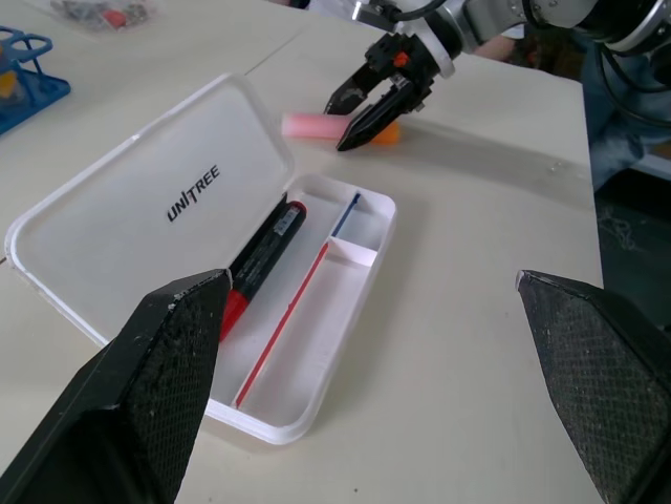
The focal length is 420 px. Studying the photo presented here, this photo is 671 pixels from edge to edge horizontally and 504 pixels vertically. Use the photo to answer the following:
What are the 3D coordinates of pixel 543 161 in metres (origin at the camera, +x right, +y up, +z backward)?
(0.218, 0.095, -0.430)

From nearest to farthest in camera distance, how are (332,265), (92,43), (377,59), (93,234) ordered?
1. (93,234)
2. (332,265)
3. (377,59)
4. (92,43)

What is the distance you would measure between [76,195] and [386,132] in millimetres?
282

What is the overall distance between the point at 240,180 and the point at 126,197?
0.086 meters

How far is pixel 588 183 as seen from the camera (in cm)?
41.4

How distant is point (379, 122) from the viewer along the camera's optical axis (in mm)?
374

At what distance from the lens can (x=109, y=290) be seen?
20.6 centimetres

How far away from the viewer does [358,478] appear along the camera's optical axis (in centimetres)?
20.4

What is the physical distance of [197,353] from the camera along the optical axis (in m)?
0.080

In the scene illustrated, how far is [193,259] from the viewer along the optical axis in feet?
0.818

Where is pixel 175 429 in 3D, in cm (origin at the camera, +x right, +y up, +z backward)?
(-2.7, -3.0, -7.0)

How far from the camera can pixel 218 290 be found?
0.305 ft

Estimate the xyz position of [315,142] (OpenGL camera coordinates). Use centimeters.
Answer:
(-1.8, 10.5, -39.7)

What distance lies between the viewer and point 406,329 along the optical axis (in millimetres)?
267

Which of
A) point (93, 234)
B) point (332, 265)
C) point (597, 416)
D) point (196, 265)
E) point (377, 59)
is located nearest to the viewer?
point (597, 416)

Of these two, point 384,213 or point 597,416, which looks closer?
point 597,416

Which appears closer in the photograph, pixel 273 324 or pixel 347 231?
pixel 273 324

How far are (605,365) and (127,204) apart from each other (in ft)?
0.720

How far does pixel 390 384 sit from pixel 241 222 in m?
0.144

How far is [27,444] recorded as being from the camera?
2.12 inches

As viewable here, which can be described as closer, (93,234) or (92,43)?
(93,234)

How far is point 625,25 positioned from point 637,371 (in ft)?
1.235

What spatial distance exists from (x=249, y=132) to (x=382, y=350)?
17.8cm
